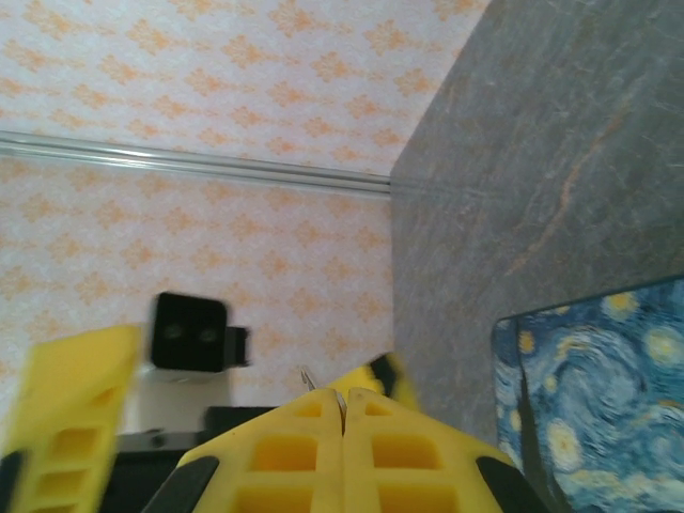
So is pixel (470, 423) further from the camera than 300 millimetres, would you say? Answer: Yes.
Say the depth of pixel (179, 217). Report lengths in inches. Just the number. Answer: 31.4
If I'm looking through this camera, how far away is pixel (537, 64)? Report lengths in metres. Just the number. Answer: 0.373
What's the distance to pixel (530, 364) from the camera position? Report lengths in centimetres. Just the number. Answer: 23.1
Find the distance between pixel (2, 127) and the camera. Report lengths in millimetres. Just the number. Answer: 743
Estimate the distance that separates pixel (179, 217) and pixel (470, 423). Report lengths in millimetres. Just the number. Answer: 627
